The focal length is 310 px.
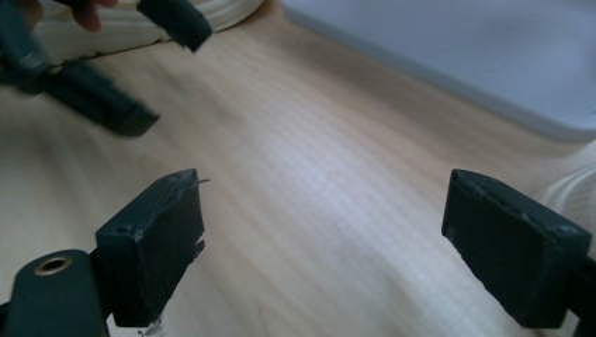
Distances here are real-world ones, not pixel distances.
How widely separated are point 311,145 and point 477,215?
4.77 inches

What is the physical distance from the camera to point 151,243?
0.066 m

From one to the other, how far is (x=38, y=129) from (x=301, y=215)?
0.223 meters

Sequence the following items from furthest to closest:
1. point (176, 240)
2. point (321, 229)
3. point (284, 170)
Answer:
point (284, 170)
point (321, 229)
point (176, 240)

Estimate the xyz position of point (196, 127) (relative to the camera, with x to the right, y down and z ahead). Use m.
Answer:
(-0.071, -0.029, 0.213)

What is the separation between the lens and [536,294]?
0.207ft

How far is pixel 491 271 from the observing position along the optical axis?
76 millimetres

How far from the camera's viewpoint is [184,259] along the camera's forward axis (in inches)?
3.26

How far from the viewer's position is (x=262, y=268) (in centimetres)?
15.8

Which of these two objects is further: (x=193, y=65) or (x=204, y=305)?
(x=193, y=65)

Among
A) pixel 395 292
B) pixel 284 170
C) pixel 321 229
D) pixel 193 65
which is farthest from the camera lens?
pixel 193 65

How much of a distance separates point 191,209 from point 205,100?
0.156 meters

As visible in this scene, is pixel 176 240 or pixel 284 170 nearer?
pixel 176 240

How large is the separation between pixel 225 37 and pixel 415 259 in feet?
0.734

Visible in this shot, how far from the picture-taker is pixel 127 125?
0.448ft

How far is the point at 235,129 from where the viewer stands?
20.6 centimetres

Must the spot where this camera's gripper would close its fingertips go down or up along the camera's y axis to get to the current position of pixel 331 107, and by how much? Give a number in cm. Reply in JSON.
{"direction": "up", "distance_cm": 4.7}

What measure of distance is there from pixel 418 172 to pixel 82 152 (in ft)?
0.747

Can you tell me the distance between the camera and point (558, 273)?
0.199ft

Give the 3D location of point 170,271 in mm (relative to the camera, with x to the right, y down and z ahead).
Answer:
(-31, 26, 75)

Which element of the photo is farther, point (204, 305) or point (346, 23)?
point (346, 23)

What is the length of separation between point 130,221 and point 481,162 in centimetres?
17.3

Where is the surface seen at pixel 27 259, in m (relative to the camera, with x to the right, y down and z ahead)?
(-0.163, 0.055, 0.183)

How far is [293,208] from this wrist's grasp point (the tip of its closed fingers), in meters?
0.063

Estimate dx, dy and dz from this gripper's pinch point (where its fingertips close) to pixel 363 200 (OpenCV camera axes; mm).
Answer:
(27, 11, 56)

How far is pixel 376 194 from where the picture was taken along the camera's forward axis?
0.169m

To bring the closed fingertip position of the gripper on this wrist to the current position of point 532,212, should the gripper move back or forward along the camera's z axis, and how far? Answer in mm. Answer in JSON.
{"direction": "back", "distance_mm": 46}
